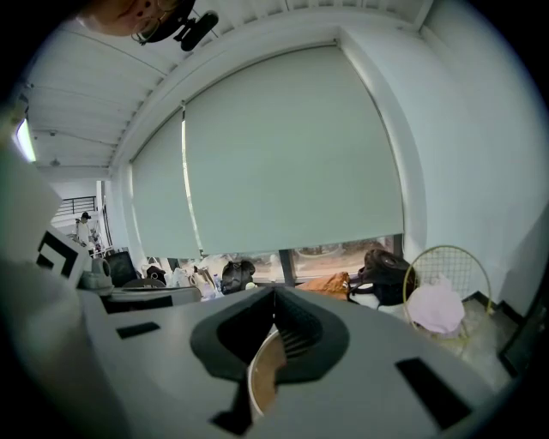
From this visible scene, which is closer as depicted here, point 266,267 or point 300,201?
point 300,201

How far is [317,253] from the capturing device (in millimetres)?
1078

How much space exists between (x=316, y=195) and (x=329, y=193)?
0.083m

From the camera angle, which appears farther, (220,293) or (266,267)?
(266,267)

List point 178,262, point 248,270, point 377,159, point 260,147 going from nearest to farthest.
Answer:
point 377,159 < point 260,147 < point 248,270 < point 178,262

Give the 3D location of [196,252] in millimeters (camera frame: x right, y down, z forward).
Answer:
(-819, 318, 1192)

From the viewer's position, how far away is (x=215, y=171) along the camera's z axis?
99.2 cm

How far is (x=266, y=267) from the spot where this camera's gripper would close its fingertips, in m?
1.267

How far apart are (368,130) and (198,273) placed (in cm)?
184.2

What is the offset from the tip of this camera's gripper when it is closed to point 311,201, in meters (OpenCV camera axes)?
(0.239, -0.180, 0.714)

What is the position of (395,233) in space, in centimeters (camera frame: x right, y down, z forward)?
(80.1, 8.1, 68.5)

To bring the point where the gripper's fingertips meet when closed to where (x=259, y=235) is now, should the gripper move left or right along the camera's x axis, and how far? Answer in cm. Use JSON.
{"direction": "left", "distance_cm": 11.6}

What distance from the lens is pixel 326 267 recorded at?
3.504 feet

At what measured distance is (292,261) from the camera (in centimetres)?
101.6

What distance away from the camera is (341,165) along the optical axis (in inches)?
28.85

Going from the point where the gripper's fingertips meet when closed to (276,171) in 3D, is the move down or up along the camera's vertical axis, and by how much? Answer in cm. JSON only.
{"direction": "up", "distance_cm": 39.8}

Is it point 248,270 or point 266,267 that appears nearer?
point 248,270

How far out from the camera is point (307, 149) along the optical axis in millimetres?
776

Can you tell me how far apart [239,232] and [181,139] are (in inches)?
47.19

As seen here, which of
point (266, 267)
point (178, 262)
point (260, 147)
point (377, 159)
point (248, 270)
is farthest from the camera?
point (178, 262)

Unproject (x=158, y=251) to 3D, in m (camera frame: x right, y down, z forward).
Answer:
(-1.680, 0.430, 1.456)

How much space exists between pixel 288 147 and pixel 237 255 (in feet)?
3.527

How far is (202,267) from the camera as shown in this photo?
1208 mm

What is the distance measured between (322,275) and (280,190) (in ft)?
2.596

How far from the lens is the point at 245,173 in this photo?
91.9 cm

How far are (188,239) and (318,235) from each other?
49.35 inches

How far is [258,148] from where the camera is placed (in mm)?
863
